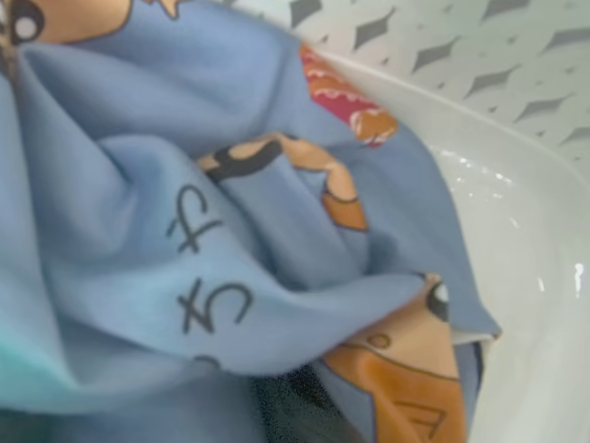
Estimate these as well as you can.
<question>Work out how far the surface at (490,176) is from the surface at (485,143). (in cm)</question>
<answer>approx. 0.8 cm</answer>
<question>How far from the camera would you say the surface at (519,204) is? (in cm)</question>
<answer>approx. 11.5 cm</answer>
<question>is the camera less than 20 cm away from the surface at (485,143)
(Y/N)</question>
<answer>Y</answer>
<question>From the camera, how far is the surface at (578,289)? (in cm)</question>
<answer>approx. 12.0 cm</answer>
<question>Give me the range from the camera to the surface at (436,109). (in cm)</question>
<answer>approx. 10.4 cm</answer>
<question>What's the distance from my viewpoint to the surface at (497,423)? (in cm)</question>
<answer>approx. 12.6 cm</answer>
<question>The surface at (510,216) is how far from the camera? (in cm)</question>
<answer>approx. 11.6 cm</answer>
